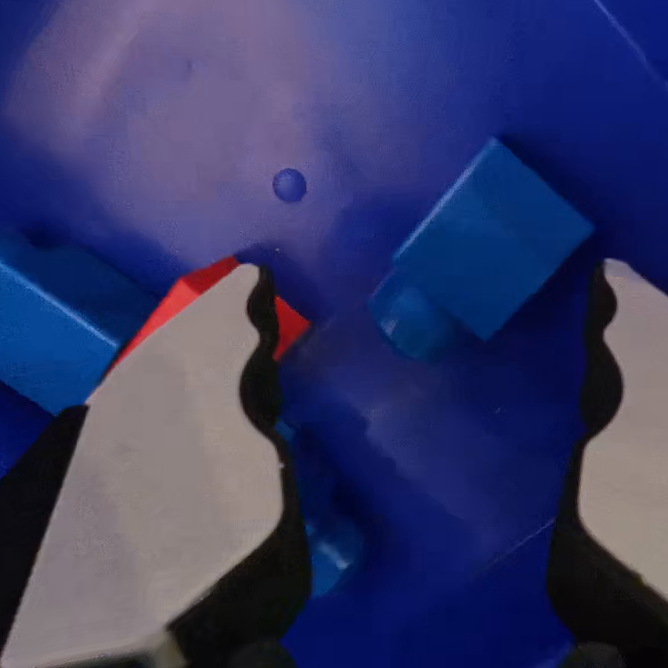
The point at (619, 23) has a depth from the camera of 6 in.
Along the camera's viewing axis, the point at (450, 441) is 8 in out.
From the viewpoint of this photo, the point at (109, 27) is 7 in away.
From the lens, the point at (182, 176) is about 8 in away.
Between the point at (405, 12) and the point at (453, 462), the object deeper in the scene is the point at (453, 462).
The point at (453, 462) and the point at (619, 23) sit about 5 in from each other.
